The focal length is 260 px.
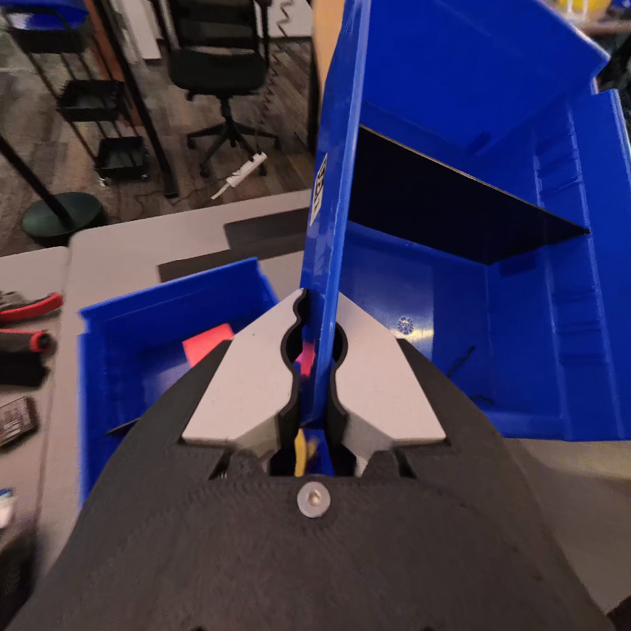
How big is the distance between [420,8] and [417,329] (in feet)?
0.739

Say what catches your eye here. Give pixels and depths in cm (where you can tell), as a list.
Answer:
- small dark pack [17,420]: 33.3 cm
- table [136,239]: 50.3 cm
- red card [204,341]: 37.0 cm
- yellow cord [300,454]
- empty blue bin [478,239]: 21.5 cm

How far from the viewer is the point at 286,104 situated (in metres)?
2.479

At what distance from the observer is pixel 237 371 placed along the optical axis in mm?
81

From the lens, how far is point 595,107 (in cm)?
20.0

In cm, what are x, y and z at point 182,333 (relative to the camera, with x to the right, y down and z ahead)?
(-19.9, 2.6, 39.5)

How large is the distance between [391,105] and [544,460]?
1.453 feet

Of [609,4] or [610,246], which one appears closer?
[610,246]

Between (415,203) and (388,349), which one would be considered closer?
(388,349)

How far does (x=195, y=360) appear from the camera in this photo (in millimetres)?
356

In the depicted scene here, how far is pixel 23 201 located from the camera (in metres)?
1.550

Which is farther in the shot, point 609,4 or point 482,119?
point 609,4

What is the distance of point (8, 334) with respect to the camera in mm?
373

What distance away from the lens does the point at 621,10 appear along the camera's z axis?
75.49 inches

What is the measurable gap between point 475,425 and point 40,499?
0.459m

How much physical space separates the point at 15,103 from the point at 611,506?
12.722ft

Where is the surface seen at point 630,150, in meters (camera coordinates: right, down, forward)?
(0.216, -0.113, 0.181)

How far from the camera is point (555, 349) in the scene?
0.652ft
